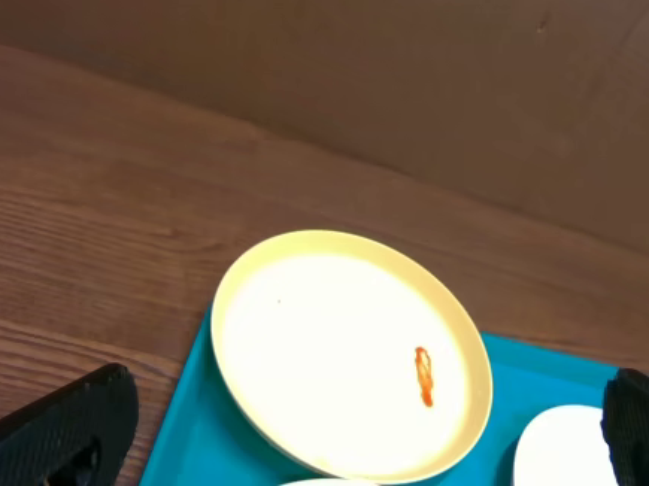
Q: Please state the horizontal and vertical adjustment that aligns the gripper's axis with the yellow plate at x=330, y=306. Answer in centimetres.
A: Move the gripper 2.8 centimetres left and 13.3 centimetres down.
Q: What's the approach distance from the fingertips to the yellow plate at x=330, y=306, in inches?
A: About 8.2 inches along the axis.
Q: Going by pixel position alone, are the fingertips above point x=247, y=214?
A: No.
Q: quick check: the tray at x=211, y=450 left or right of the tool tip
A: The answer is left.
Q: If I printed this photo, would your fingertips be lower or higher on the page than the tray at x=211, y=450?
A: In the photo, the fingertips appear higher than the tray at x=211, y=450.
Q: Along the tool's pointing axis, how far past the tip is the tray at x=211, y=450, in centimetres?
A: Looks like 9.4 centimetres.
